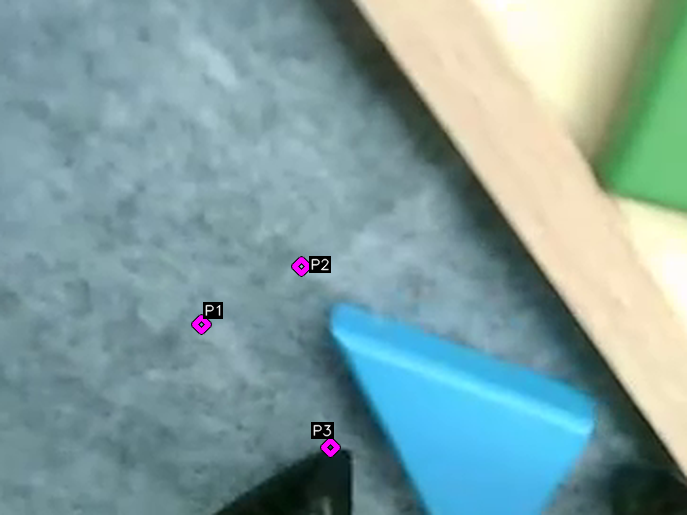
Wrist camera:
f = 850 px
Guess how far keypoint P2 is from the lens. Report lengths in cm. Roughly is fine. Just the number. 10
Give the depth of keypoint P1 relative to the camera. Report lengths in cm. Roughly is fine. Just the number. 11
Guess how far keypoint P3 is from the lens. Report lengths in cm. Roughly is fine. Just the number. 12
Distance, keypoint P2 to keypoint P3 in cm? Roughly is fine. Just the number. 3
